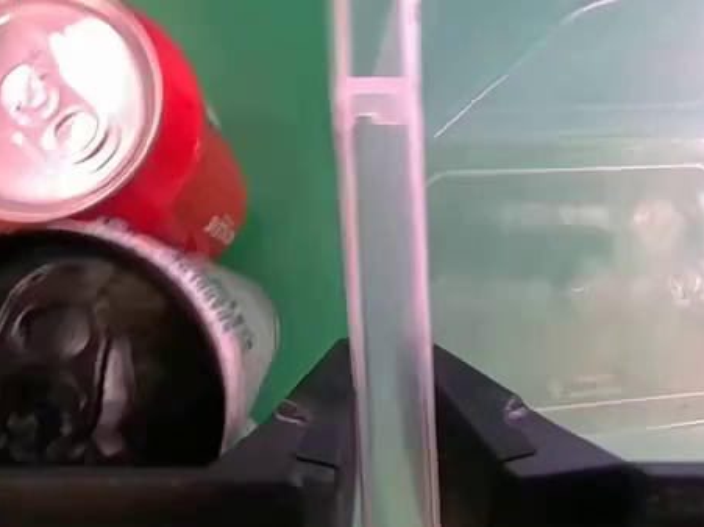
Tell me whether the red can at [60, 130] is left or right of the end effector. left
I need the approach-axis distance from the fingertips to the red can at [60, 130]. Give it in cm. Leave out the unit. 2.0
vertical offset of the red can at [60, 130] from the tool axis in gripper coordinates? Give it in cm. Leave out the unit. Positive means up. 4.8
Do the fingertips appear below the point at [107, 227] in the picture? yes
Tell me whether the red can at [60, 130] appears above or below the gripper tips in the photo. above
